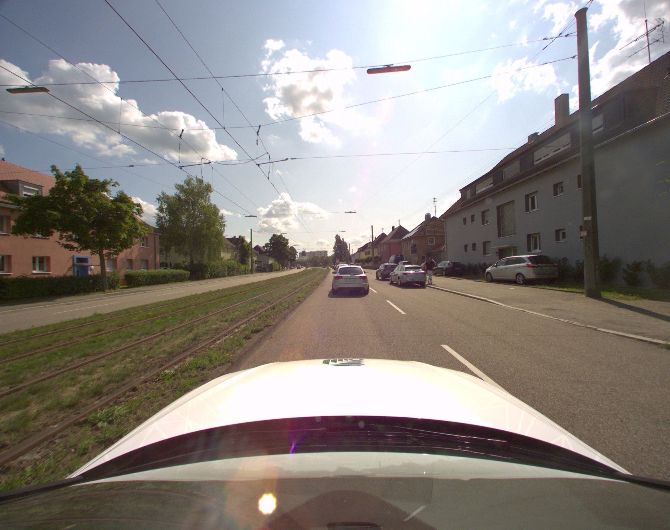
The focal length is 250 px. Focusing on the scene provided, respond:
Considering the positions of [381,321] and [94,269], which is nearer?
[381,321]

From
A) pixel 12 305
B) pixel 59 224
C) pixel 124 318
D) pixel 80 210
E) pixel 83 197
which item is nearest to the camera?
pixel 124 318

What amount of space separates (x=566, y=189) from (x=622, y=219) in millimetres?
3507

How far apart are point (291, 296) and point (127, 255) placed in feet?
92.0

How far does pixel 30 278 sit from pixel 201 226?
837 inches

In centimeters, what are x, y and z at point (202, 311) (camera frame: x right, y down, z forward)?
(-445, 155, 811)

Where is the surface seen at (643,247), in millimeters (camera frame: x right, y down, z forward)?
(13278, -678, 10961)

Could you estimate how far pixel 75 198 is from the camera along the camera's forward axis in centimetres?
1793

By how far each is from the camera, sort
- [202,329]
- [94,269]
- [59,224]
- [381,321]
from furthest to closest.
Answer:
[94,269]
[59,224]
[381,321]
[202,329]

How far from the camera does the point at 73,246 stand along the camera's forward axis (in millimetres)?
18757

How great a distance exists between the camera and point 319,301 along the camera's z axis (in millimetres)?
10479

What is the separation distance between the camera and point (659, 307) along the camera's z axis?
7.16 m

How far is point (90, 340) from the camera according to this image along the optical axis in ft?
16.9

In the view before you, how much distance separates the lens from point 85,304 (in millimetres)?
13820

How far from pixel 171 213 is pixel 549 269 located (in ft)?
139

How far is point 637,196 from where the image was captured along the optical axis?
36.4 feet

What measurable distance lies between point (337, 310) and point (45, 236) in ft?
91.0

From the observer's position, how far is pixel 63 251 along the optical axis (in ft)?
72.0

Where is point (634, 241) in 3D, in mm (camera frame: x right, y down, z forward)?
(13285, -957, 11285)

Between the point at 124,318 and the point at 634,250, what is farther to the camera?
the point at 634,250

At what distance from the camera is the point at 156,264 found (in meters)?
33.2

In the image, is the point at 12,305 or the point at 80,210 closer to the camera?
the point at 12,305

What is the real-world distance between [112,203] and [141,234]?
305 centimetres
